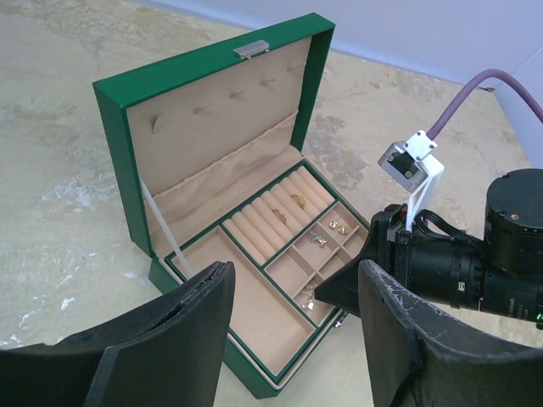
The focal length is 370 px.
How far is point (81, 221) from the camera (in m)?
0.380
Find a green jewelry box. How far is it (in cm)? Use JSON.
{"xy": [230, 199], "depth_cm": 39.9}
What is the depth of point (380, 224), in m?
0.302
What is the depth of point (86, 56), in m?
0.476
